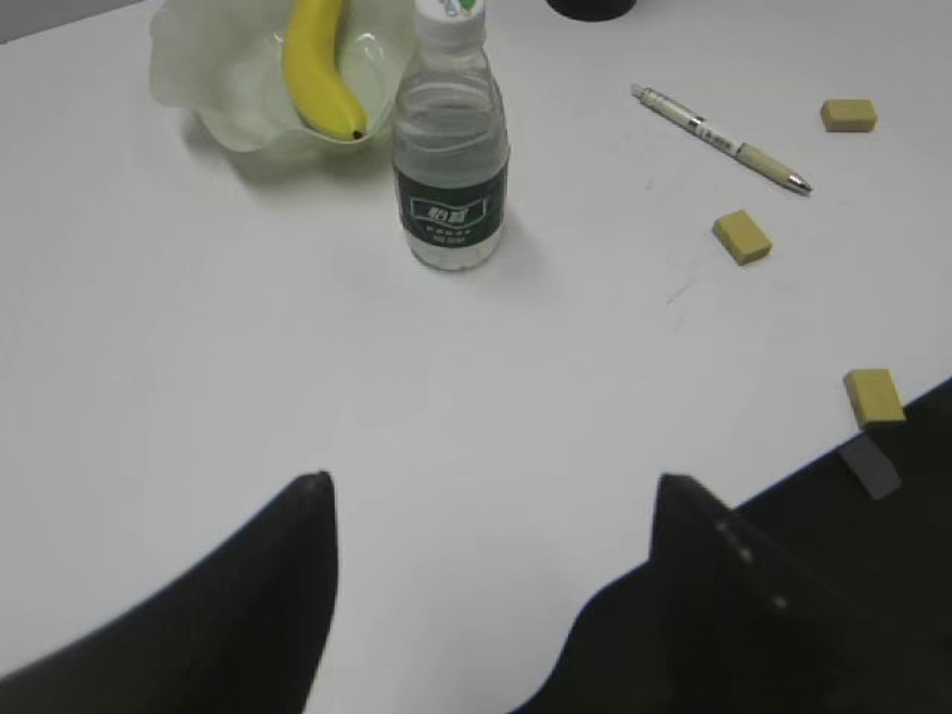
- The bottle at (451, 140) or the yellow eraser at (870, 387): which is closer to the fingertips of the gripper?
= bottle
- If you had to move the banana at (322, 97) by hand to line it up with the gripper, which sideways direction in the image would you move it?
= right
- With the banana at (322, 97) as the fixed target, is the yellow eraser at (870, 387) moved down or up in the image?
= up
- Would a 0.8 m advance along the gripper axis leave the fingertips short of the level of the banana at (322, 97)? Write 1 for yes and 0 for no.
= 0
